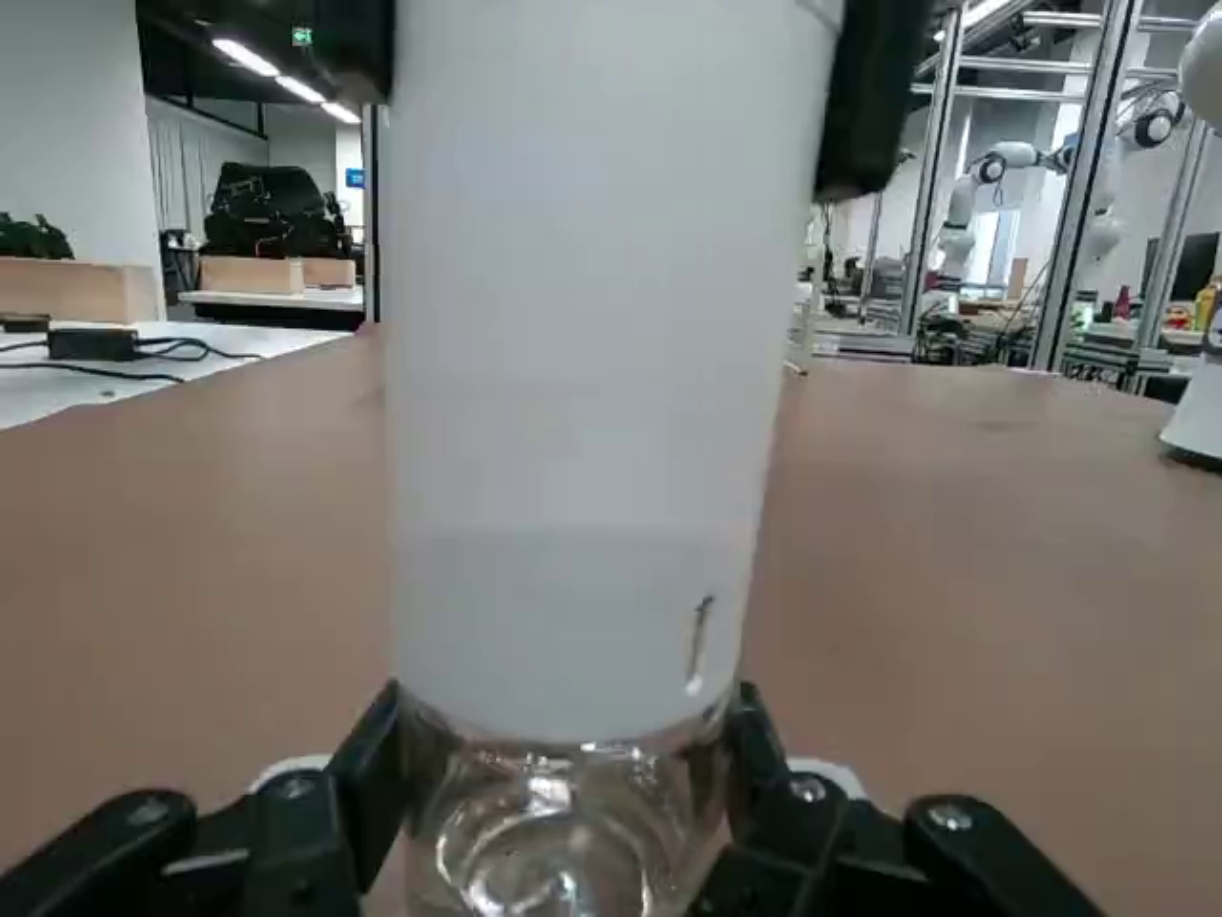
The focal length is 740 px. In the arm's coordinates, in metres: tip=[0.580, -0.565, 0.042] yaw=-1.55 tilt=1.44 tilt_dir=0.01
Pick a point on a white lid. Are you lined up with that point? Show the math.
White lid: at (583, 344)
Spot straight below the gripper: (567, 896)
Error right in the image ≈ 0.001 m
Error up in the image ≈ -0.036 m, ignoring height (the point only appears above the landing spot because of the viewpoint)
Image right, in the arm's axes = (cos(yaw), sin(yaw)) = (cos(-1.55), sin(-1.55)) = (0.021, -1.000)
Image up, in the arm's axes = (-sin(yaw), cos(yaw)) = (1.000, 0.021)
Move = error right · image right + error up · image up = 0.001 · (0.021, -1.000) + (-0.036) · (1.000, 0.021) = (-0.036, -0.002) m
Goal = tip + move = (0.580, -0.565) + (-0.036, -0.002) = (0.544, -0.567) m
Length of the move = √((-0.036)² + (-0.002)²) = 0.036 m
Lined up (within 0.02 m)? 0.036 ≥ 0.02, so no
